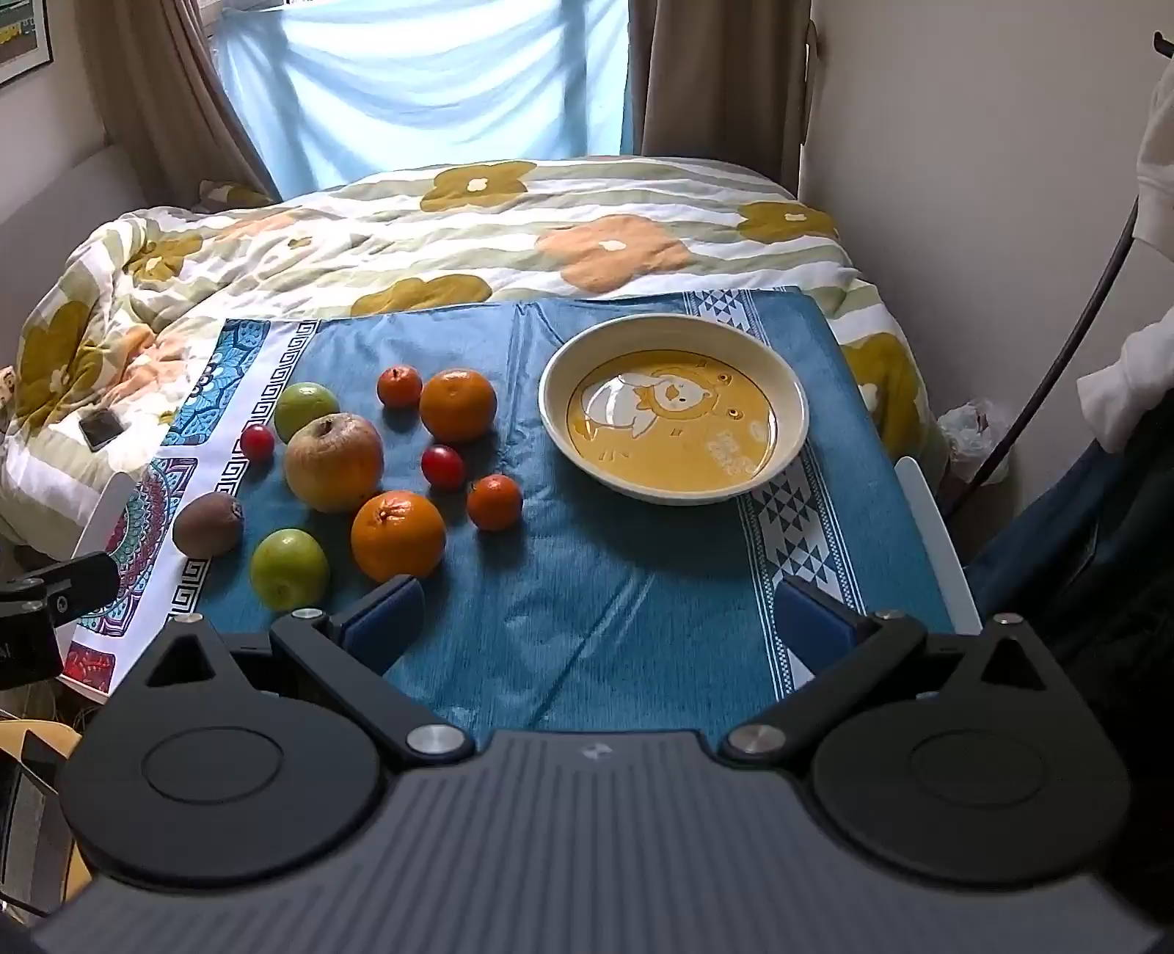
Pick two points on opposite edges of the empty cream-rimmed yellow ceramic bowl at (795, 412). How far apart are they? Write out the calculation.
Physical size ≈ 19.7 cm
Opposite edges: (539, 409), (808, 409)
Size in the image = 808 - 539 = 269 px
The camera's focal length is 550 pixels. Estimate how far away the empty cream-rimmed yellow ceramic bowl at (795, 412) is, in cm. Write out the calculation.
Depth = focal length · physical size / size in the image = 550 · 19.7 / 269 = 40.3 cm
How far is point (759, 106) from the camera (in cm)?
130.4
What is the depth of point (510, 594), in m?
0.322
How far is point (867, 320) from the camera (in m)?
0.780
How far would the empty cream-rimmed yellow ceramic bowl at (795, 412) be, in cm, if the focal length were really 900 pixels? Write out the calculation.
Depth = focal length · physical size / size in the image = 900 · 19.7 / 269 = 65.9 cm
